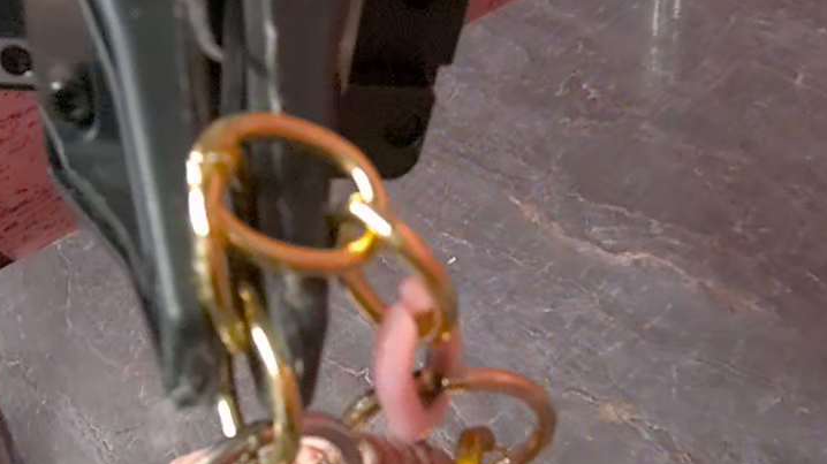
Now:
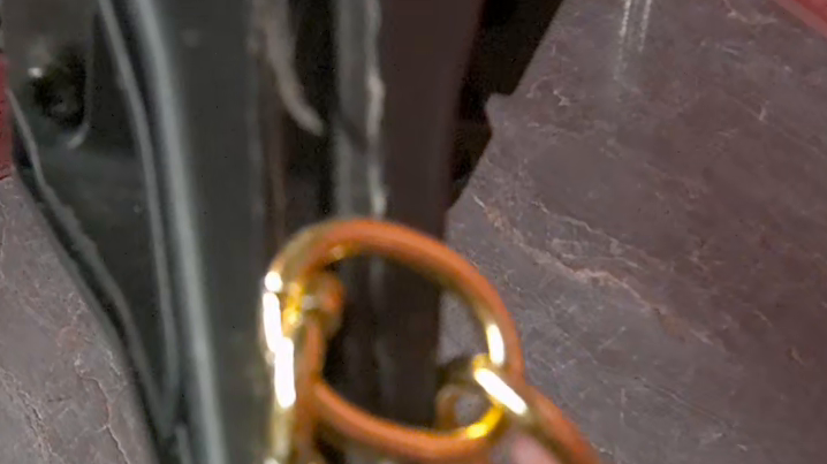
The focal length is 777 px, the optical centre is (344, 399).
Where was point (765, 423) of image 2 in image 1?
[825, 383]
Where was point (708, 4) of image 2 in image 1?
out of view
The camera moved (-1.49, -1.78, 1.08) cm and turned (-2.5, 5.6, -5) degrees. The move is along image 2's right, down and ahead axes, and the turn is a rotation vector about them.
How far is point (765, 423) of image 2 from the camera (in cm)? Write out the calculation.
Same point in image 1: (825, 383)
Lens distortion: small
Corrected for the turn = (825, 383) rotated by (2.5, -5.6, 5) degrees = (727, 387)
Shift in x = 727 - 765 = -38 px
Pixels from centre = 727 - 344 = 383 px
Depth = (focal length × move right - pixels from centre × move ahead) / shift = (777 × (-1.49) - 383 × 1.08) / (-38) = (-1157.73 - 413.64) / (-38) = -1571.37 / (-38) = 41.4 cm
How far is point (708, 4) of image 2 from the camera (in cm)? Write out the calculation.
Same point in image 1: out of view, so can't triangulate
Depth by eye ≈ 62.8 cm
